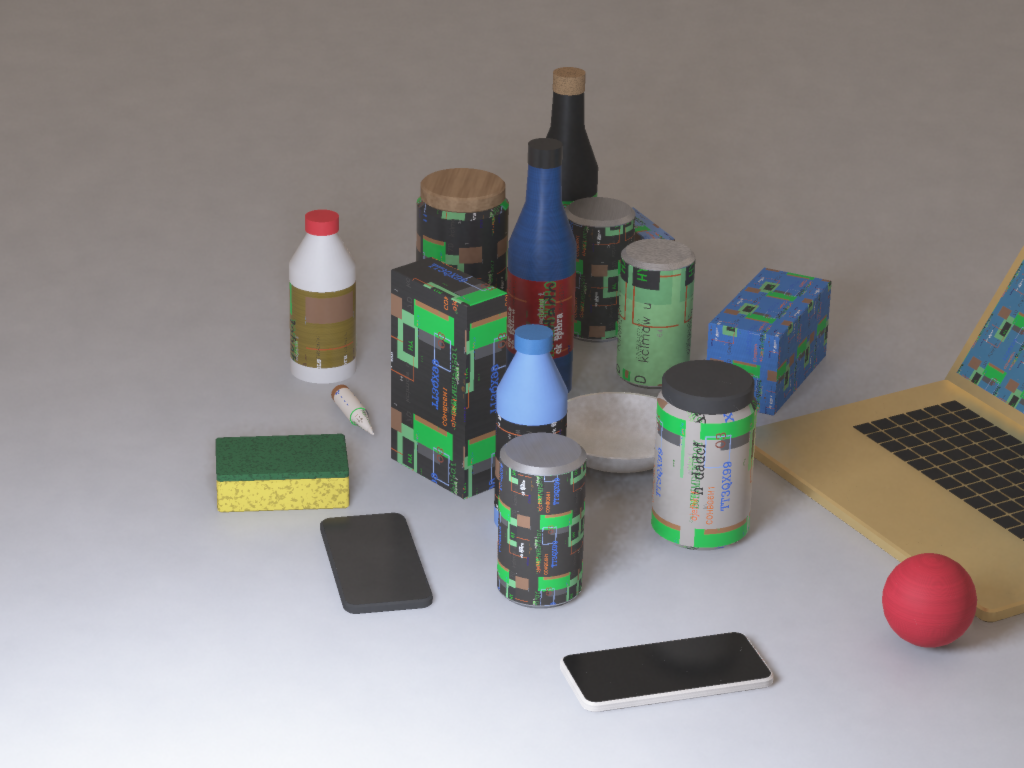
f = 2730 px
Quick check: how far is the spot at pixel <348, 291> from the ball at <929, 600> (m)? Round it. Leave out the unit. 0.7
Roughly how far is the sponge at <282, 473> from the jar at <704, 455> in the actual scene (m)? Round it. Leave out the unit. 0.3
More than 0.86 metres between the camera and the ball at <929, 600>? yes
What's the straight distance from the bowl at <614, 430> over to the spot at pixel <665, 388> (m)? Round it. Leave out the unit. 0.2
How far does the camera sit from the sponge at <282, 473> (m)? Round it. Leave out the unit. 2.2
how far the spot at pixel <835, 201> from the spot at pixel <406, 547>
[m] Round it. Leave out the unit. 0.9
